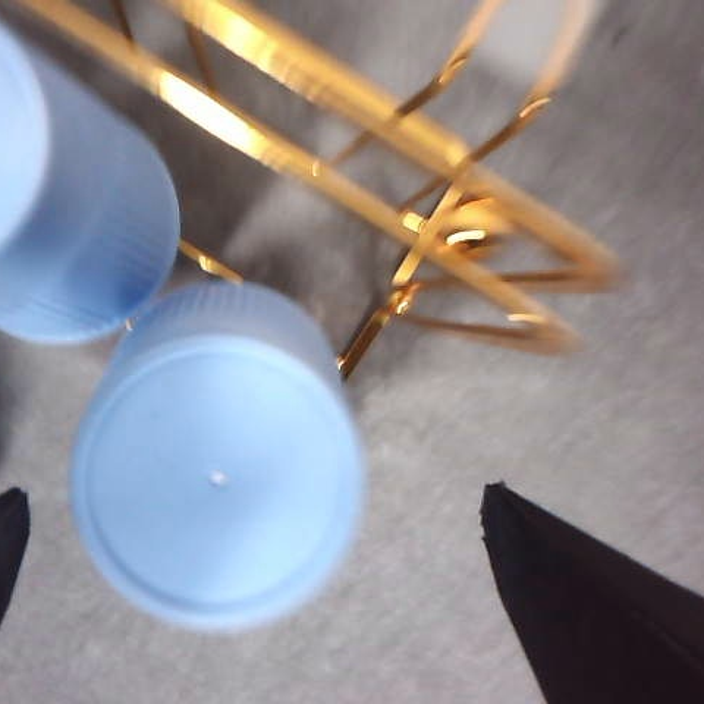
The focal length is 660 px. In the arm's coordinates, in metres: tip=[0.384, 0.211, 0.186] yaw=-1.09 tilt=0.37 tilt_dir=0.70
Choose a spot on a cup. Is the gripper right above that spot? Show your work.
Cup: at (219, 468)
Going straight down, the gripper lands at: (261, 505)
Offset right in the picture ≈ -0.008 m
Offset up in the picture ≈ 0.008 m
Picture right, in the arm's axes = (cos(yaw), sin(yaw)) = (cos(-1.09), sin(-1.09)) = (0.462, -0.887)
Picture up, in the arm's axes = (-sin(yaw), cos(yaw)) = (0.887, 0.462)
Move = offset right * picture right + offset up * picture up = -0.008 * (0.462, -0.887) + 0.008 * (0.887, 0.462) = (0.003, 0.011) m
New position = tip + move = (0.384, 0.211) + (0.003, 0.011) = (0.387, 0.222) m
Distance to move = sqrt(0.003^2 + 0.011^2) = 0.011 m
Lined up (within 0.02 m)? 0.011 < 0.02, so yes
